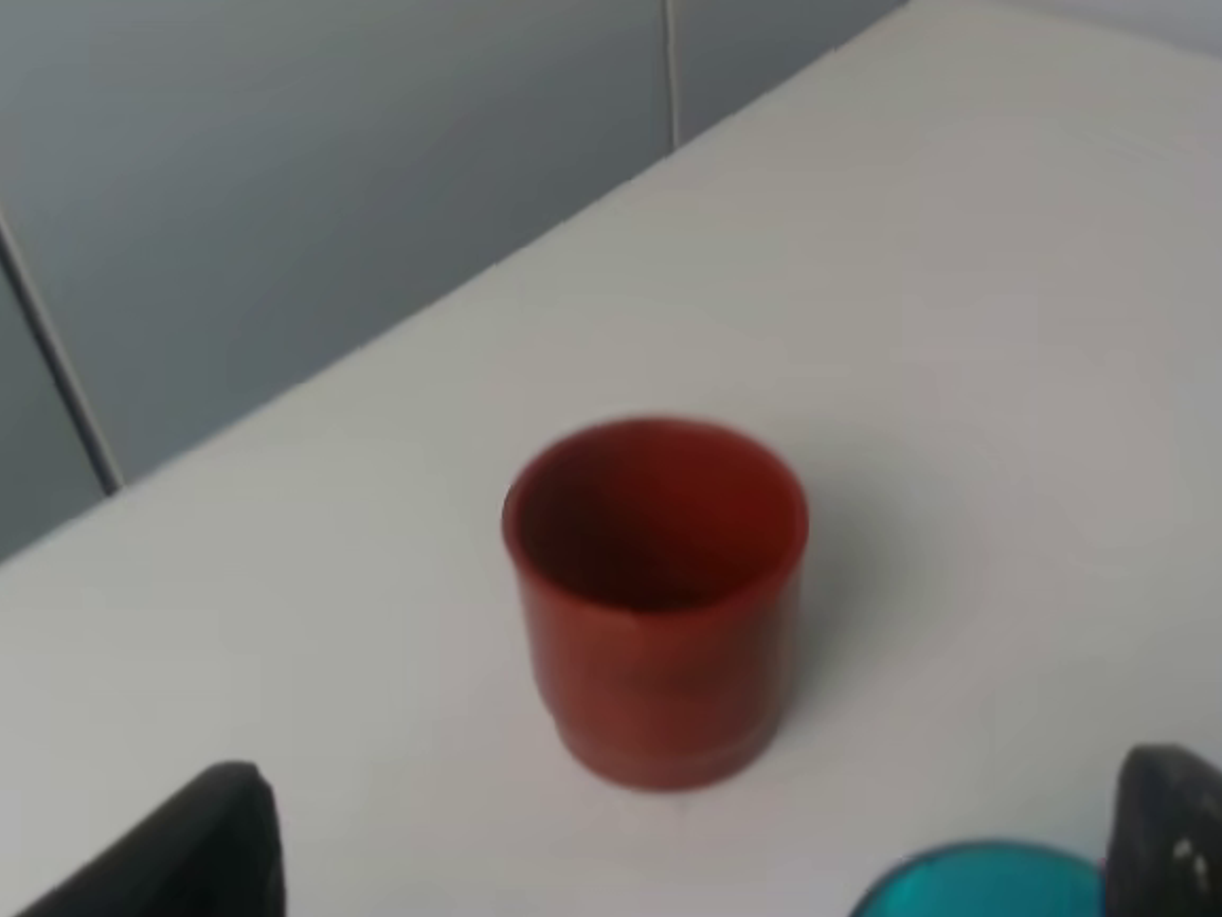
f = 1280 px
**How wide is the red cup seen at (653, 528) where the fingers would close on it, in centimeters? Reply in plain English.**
The estimated width of the red cup seen at (653, 528) is 7.5 centimeters.

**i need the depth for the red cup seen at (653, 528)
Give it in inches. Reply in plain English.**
In this image, the depth of the red cup seen at (653, 528) is roughly 15.6 inches.

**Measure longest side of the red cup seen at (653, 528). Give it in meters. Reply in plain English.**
End to end, the red cup seen at (653, 528) spans about 0.107 meters.

